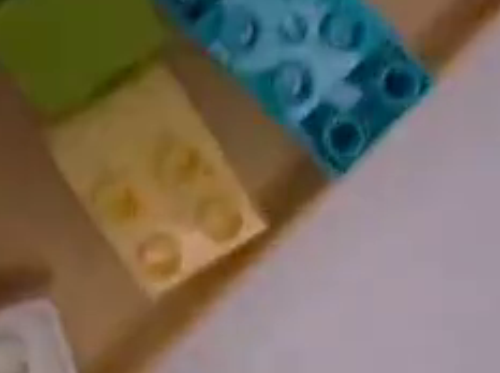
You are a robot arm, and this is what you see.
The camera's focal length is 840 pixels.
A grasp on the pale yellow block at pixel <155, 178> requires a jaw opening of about 3.3 cm.
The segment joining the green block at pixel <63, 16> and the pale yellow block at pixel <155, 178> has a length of 4.1 cm.
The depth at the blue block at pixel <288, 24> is 17.8 cm.
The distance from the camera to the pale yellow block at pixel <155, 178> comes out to 18.5 cm.
